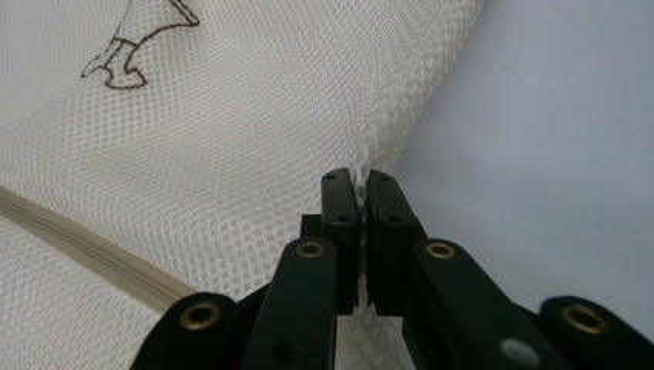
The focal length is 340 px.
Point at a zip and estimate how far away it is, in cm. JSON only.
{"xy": [85, 247], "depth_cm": 16.3}
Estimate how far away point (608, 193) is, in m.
0.131
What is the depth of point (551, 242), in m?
0.127
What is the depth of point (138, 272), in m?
0.148
